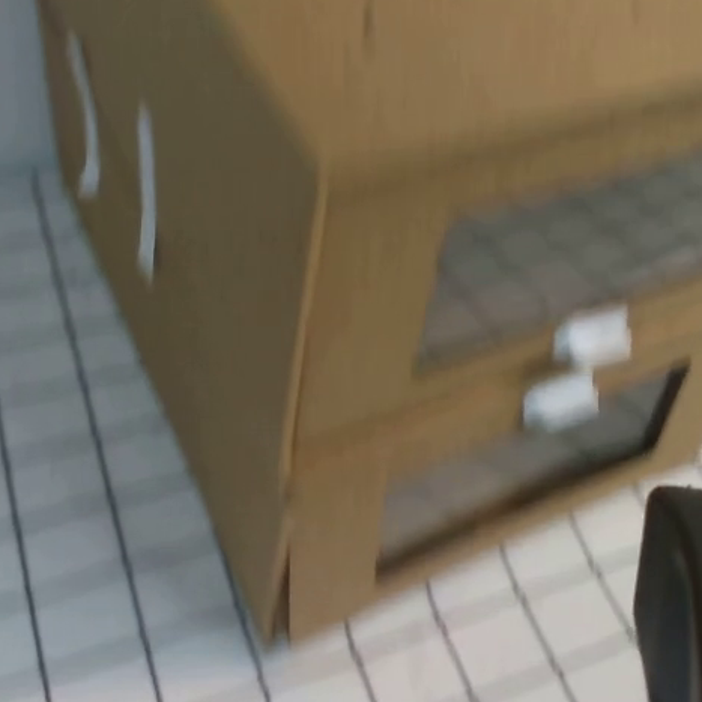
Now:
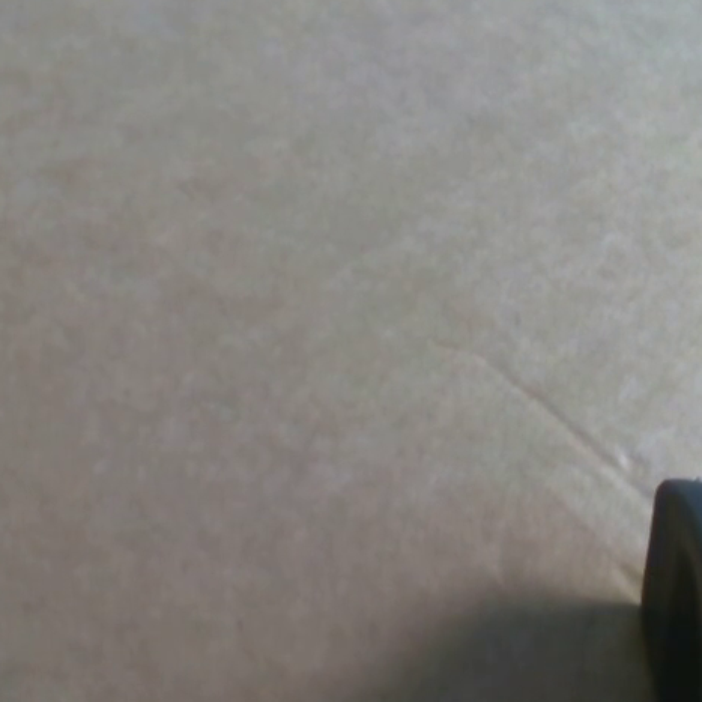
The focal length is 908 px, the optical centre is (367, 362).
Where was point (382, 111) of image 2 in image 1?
out of view
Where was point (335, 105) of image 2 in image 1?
out of view
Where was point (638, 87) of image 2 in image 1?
out of view
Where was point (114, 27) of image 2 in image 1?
out of view
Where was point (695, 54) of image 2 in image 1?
out of view
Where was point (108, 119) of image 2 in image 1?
out of view
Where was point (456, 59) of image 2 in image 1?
out of view
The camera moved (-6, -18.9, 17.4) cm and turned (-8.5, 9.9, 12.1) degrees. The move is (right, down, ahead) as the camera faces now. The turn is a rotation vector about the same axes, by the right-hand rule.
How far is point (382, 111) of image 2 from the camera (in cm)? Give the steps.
Match in image 1: out of view, so can't triangulate
Estimated depth: about 23.6 cm
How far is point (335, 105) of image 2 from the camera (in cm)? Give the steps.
Match in image 1: out of view, so can't triangulate
Estimated depth: about 23.5 cm
